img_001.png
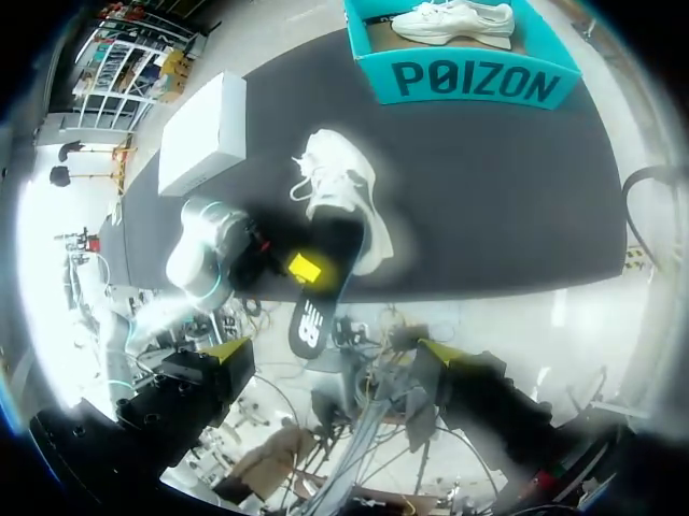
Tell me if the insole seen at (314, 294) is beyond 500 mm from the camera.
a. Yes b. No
b
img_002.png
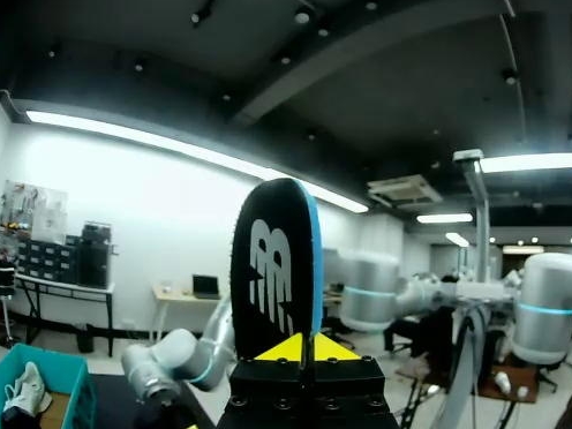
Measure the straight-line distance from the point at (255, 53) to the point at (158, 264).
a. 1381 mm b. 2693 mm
b
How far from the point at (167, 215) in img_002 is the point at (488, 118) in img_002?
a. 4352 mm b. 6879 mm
a
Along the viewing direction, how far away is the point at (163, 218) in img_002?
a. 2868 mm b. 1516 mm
a
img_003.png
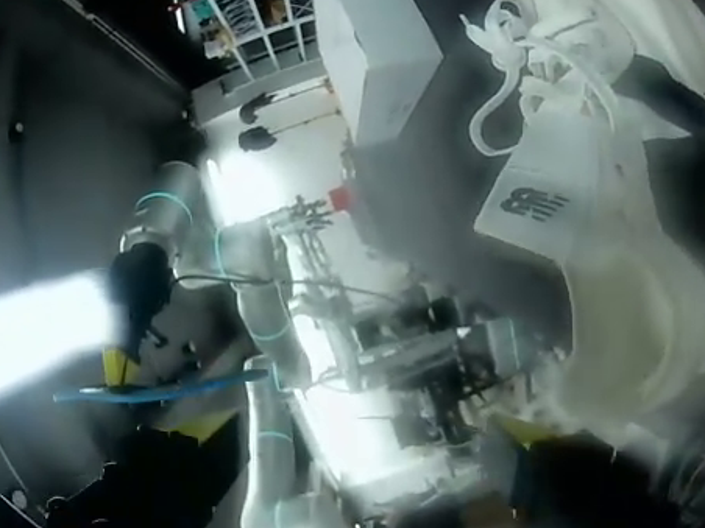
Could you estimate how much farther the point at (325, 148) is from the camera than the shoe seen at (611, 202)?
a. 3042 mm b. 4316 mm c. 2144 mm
b
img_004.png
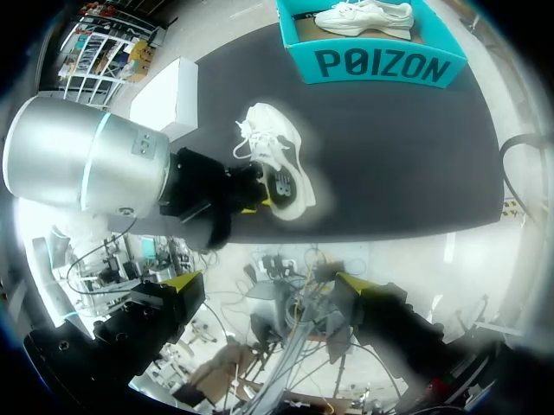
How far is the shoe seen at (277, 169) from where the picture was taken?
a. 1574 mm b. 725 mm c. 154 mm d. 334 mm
d
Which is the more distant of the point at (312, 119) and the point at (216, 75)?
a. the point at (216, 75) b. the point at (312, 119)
a
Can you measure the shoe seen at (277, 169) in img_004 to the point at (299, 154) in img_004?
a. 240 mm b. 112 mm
b
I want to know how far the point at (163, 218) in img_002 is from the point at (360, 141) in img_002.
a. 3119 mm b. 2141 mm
a
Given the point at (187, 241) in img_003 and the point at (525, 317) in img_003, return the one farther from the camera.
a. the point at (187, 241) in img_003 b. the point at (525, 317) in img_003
a
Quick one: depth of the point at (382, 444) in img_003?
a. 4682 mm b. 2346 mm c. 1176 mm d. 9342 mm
a
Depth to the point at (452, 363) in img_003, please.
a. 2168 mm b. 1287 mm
a
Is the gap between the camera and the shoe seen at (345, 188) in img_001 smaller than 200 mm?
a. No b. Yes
a
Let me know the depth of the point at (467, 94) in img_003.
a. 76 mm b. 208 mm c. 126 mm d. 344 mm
d
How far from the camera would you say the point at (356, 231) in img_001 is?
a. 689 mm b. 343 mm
b
